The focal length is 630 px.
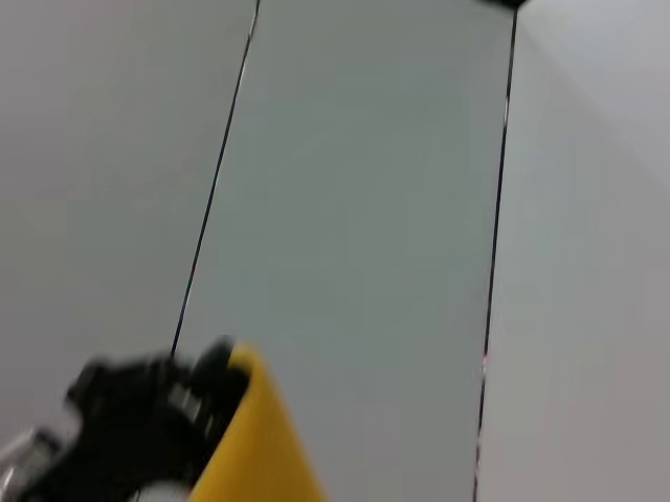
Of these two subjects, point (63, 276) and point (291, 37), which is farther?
point (291, 37)

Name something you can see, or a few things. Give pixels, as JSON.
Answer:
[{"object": "towel", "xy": [257, 449]}]

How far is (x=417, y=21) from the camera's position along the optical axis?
0.958m

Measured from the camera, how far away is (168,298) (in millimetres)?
741

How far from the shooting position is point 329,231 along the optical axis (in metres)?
0.826

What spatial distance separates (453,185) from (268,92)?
28.8 centimetres

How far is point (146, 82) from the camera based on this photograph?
0.794m

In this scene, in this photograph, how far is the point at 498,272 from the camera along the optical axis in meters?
0.875

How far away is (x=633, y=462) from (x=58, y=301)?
615 mm

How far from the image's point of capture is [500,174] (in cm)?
92.9

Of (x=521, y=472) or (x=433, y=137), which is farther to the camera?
(x=433, y=137)

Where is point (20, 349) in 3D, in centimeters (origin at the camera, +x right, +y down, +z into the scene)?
(-34.3, 10.4, 68.2)

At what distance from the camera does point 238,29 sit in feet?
2.810

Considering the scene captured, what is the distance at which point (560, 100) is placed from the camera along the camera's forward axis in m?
0.846

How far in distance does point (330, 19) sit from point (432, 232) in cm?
33.9

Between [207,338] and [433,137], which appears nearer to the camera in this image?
[207,338]

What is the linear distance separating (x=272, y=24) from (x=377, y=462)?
1.956ft

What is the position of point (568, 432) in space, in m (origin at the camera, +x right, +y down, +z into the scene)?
(0.245, 0.195, 0.691)
